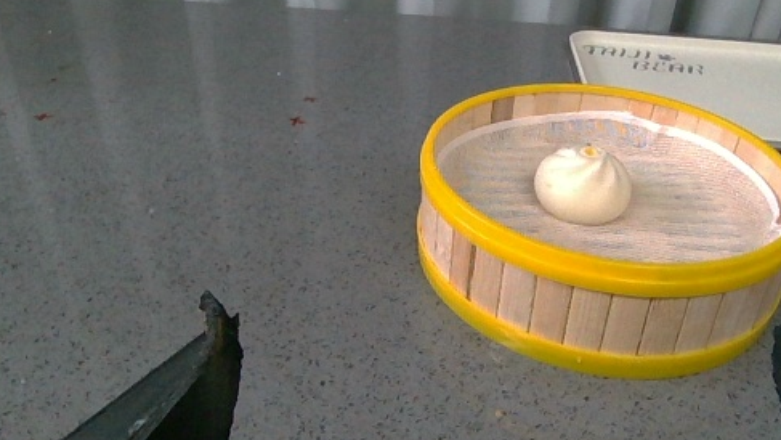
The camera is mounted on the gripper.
(1) how far is the cream-white bun away from the gripper tips
Solution: 0.278 m
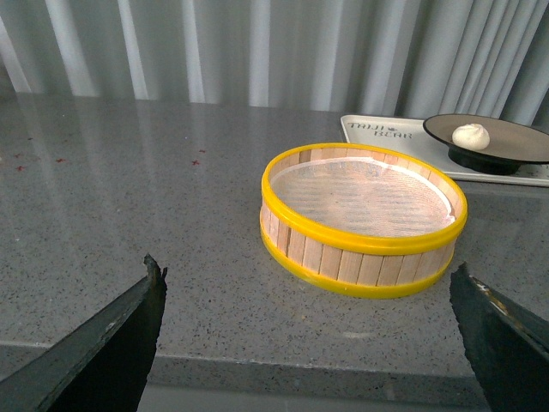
(2) how far is the steamer basket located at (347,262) away from the gripper tips
Solution: 0.207 m
